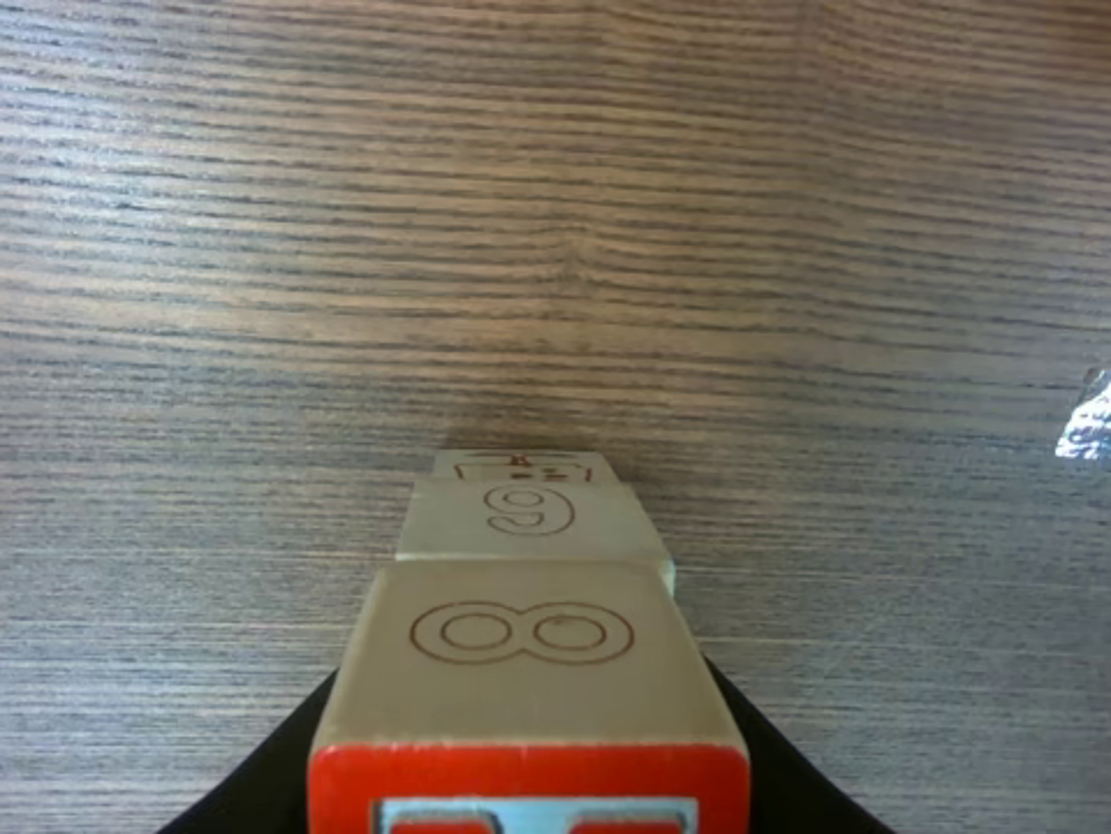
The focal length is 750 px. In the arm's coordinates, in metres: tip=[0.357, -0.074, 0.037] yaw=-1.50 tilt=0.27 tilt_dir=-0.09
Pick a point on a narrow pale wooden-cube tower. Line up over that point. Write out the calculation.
Narrow pale wooden-cube tower: at (524, 719)
Going straight down, the gripper lands at: (512, 549)
Gap right in the image ≈ -0.001 m
Gap up in the image ≈ 0.014 m, after correcting for the viewing angle (in raw pixels, the point is below the landing spot)
Image right, in the arm's axes = (cos(yaw), sin(yaw)) = (cos(-1.50), sin(-1.50)) = (0.071, -0.997)
Image up, in the arm's axes = (-sin(yaw), cos(yaw)) = (0.997, 0.071)
Move = gap right × image right + gap up × image up = -0.001 × (0.071, -0.997) + 0.014 × (0.997, 0.071) = (0.014, 0.002) m
Goal = tip + move = (0.357, -0.074) + (0.014, 0.002) = (0.371, -0.072) m
Distance to move = √(0.014² + 0.002²) = 0.014 m
Lined up to begin with (within 0.02 m)? 0.014 < 0.02, so yes
